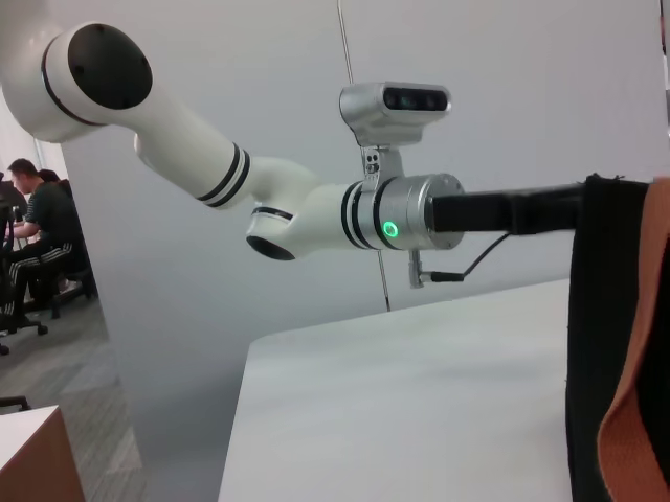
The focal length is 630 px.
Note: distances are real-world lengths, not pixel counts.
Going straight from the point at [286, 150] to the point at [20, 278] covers 324.2 centimetres.
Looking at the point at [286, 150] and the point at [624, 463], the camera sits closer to the point at [624, 463].
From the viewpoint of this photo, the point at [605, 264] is 28.9 centimetres away.
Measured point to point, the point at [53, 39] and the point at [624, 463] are 45.7 centimetres apart.
